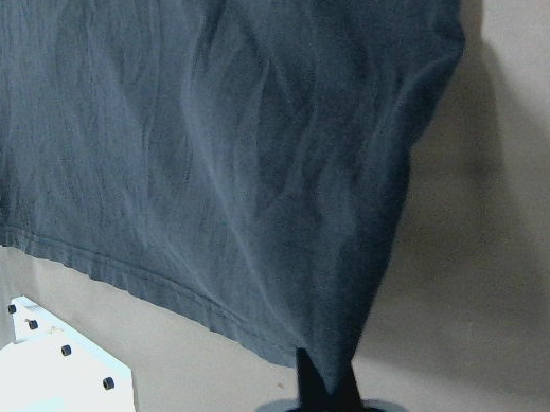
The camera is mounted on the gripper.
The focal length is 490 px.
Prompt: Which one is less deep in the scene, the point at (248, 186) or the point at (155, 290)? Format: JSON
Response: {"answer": "point at (248, 186)"}

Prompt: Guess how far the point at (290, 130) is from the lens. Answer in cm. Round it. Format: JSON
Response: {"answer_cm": 20}

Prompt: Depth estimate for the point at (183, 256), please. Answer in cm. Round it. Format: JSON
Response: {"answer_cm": 30}

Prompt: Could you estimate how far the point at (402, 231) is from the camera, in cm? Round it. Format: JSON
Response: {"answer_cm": 20}

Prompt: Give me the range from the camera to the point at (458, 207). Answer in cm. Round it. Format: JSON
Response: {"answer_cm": 19}

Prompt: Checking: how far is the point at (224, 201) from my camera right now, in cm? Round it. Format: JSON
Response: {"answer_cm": 22}

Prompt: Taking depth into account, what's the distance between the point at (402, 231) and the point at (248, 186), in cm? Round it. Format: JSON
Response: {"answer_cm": 7}

